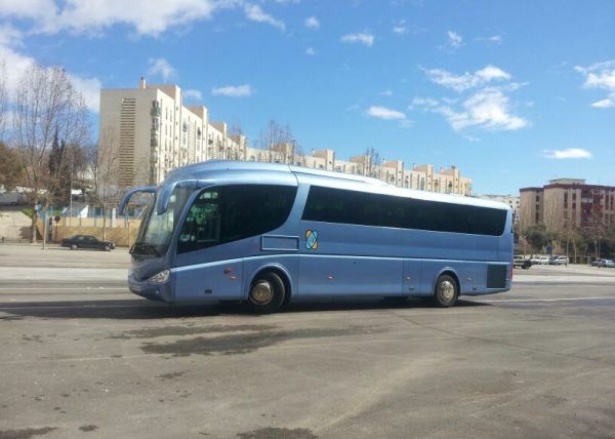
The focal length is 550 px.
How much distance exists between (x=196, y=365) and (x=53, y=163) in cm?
6319

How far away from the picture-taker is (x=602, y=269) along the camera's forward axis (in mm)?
74062

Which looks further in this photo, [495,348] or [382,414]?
[495,348]

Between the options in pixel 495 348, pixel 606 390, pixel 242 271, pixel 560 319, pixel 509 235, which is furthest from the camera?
pixel 509 235

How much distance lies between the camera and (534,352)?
9.04m

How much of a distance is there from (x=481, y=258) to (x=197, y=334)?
371 inches

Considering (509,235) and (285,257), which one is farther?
(509,235)

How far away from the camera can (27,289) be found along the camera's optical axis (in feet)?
49.9

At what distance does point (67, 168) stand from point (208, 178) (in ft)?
203

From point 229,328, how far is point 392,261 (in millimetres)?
5272

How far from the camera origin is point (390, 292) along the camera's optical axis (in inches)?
545

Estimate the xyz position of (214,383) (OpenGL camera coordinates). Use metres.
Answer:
(-1.07, -1.88, -6.34)

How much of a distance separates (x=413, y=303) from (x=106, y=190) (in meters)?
59.0

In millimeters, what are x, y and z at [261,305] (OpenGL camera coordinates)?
(-973, -1825, -11734)

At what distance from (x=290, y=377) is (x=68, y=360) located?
2.87m

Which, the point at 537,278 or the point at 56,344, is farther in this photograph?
the point at 537,278

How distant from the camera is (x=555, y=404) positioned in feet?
19.9

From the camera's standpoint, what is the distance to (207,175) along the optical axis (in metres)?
11.3

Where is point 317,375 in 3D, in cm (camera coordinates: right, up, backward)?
(12, -195, -687)

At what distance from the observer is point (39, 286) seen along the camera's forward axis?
16.3 m

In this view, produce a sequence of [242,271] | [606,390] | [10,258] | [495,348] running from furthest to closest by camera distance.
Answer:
[10,258]
[242,271]
[495,348]
[606,390]

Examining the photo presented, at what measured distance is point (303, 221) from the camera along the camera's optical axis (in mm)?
12242

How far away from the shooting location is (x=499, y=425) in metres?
5.31
